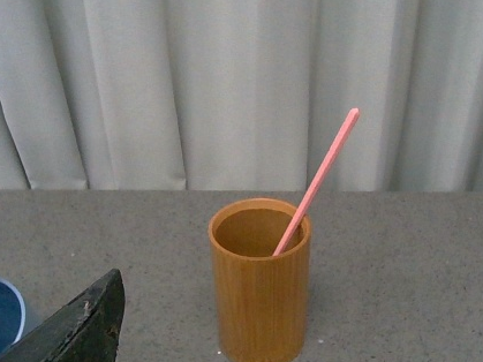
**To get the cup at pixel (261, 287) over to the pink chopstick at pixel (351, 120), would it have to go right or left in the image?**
Right

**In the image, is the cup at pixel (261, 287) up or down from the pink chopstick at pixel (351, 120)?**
Down

